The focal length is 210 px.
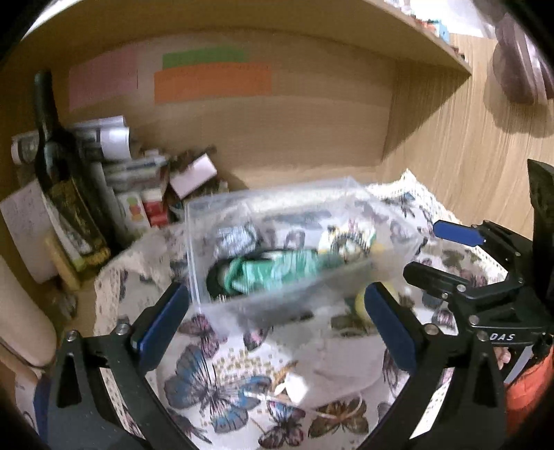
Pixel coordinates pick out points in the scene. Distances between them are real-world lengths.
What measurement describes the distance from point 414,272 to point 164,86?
0.412 metres

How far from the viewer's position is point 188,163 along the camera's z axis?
0.968 ft

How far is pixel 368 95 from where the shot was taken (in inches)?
15.54

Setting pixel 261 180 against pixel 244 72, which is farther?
pixel 261 180

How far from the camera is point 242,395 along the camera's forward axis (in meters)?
0.140

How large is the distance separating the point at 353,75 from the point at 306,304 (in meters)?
0.451

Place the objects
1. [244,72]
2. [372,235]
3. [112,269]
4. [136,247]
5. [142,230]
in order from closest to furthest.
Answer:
1. [112,269]
2. [136,247]
3. [372,235]
4. [142,230]
5. [244,72]

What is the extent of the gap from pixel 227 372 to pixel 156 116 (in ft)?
1.253

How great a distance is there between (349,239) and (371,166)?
0.354 meters

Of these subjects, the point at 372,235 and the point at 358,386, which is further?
the point at 372,235

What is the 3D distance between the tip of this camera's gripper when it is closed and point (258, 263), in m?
0.067

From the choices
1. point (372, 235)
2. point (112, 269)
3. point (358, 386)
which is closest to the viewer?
point (358, 386)

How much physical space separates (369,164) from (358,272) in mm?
414

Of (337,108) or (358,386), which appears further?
(337,108)

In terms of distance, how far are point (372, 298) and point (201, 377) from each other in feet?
0.541

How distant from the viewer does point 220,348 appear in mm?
176

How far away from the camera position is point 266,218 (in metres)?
0.351

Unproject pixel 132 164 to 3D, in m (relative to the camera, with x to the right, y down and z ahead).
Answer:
(-0.193, -0.079, 0.229)

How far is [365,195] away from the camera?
29.9 centimetres

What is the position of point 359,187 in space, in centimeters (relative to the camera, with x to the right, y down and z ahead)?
(12.8, -5.6, 30.8)

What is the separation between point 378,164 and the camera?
521 millimetres

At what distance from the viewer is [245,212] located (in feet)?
0.940

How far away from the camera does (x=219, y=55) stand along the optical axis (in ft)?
0.872

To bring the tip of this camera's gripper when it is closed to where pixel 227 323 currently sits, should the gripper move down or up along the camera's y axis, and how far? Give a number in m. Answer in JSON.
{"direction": "down", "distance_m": 0.052}

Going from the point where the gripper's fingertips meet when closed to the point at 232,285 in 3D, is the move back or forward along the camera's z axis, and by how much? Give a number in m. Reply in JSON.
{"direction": "forward", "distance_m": 0.052}

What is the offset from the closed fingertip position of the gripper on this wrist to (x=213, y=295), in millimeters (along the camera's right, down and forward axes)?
(-63, 36, 64)

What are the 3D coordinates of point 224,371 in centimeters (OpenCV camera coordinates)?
(-4.8, 13.6, 15.6)
